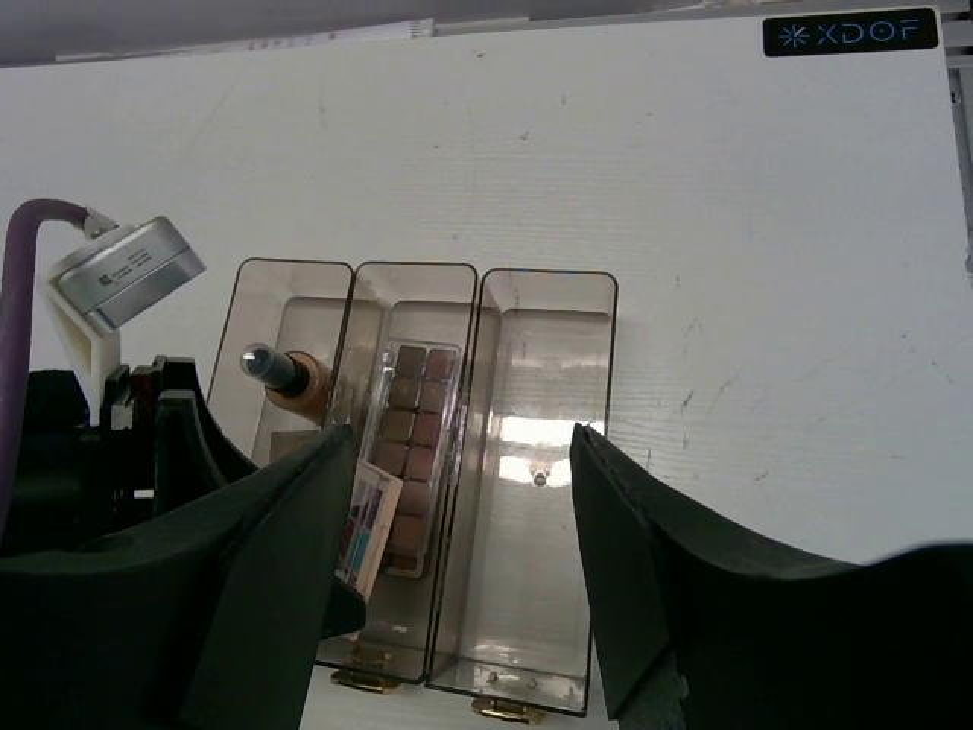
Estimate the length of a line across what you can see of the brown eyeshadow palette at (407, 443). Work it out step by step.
Physical size: about 14.2 cm
Edges: (386, 570), (424, 342)
Apparent size = sqrt((424 - 386)^2 + (570 - 342)^2) = 231 px
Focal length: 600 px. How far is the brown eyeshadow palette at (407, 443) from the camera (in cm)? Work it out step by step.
Depth = focal length * physical size / apparent size = 600 * 14.2 / 231 = 36.9 cm
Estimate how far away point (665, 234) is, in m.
0.396
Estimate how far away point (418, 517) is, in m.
0.354
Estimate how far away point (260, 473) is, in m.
0.110
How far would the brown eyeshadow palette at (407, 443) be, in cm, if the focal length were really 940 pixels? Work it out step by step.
Depth = focal length * physical size / apparent size = 940 * 14.2 / 231 = 57.8 cm
